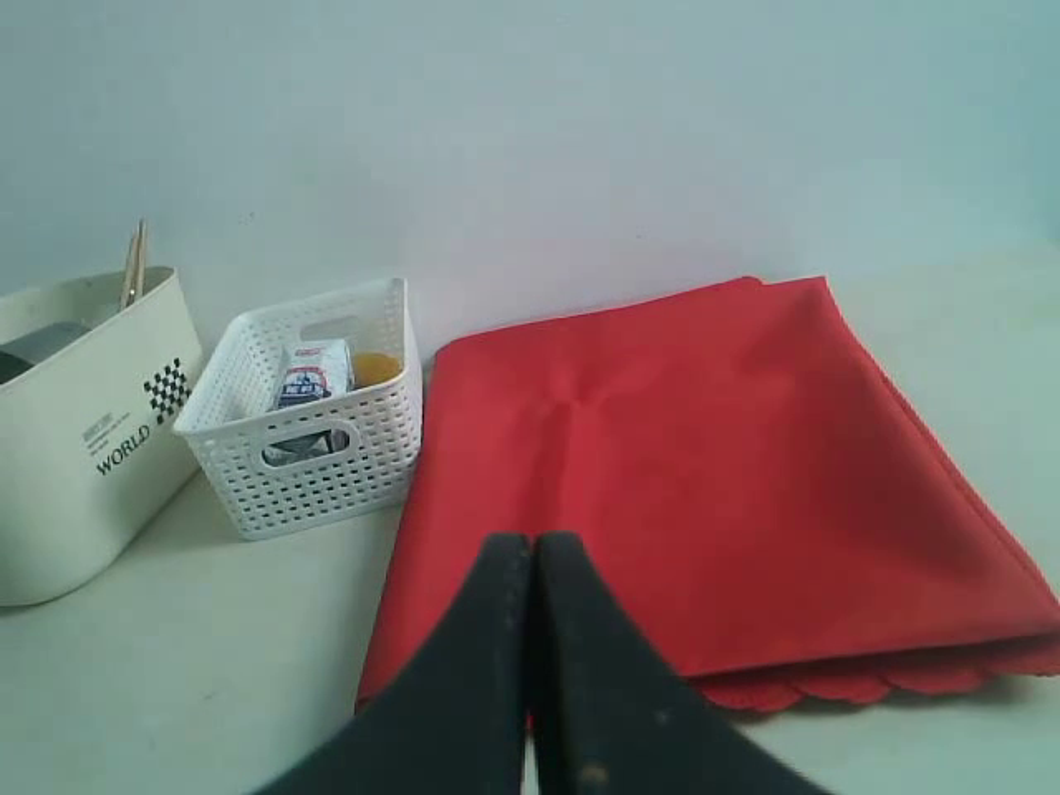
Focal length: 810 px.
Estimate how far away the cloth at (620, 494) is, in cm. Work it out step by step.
Real size ≈ 29.9 cm
Endpoints: (411, 494), (974, 494)
Apparent size = 974 - 411 = 563 px
Depth = focal length * real size / apparent size = 810 * 29.9 / 563 = 43.0 cm
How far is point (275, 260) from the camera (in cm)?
67.3
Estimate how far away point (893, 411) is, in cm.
46.4
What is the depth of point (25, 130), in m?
0.62
